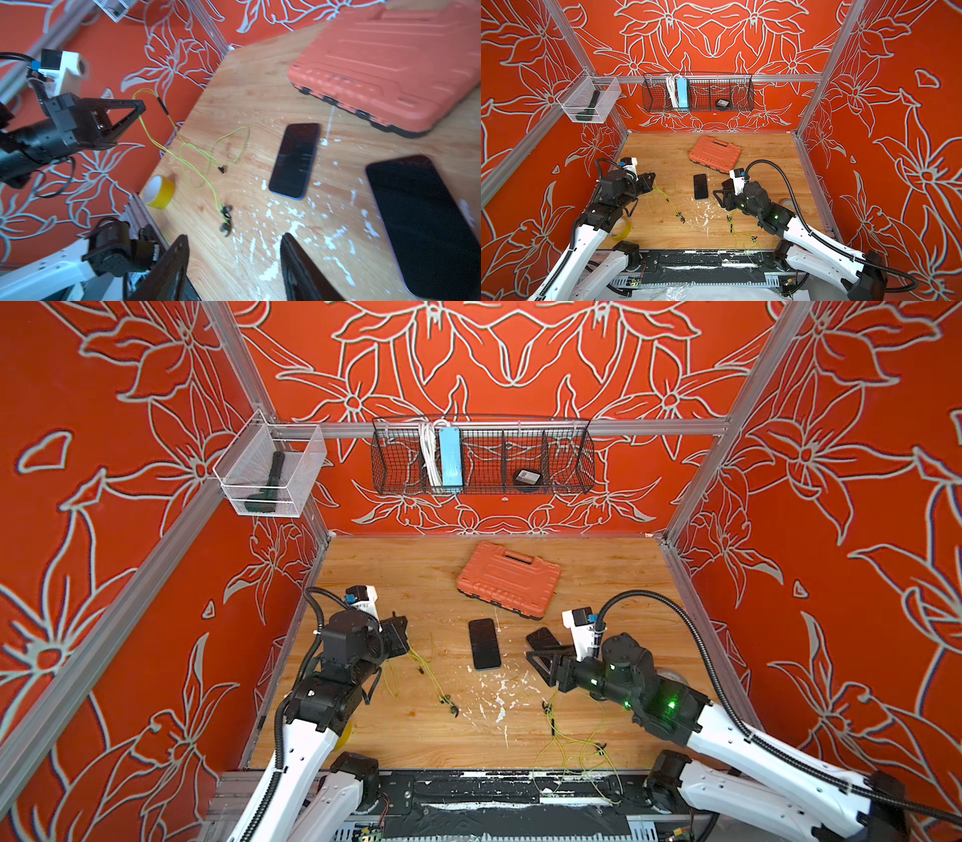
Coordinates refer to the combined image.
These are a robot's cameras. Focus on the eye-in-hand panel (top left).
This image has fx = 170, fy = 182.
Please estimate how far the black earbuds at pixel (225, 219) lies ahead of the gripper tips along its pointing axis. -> 7.8 inches
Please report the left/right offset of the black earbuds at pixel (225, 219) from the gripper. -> left by 0.9 inches
